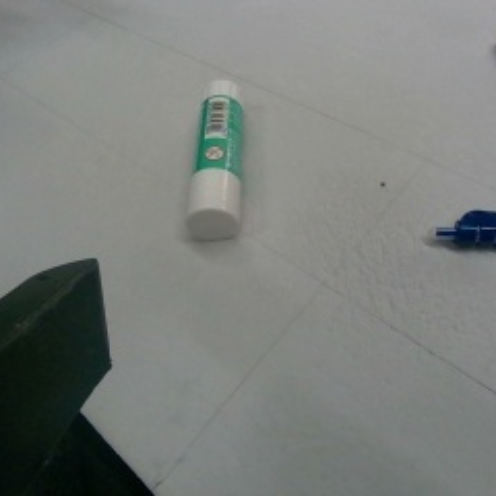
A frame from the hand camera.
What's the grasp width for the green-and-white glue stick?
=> about 2.2cm
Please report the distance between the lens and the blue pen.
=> about 20.1cm
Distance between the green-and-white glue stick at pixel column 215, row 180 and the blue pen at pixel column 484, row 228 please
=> about 12.6cm
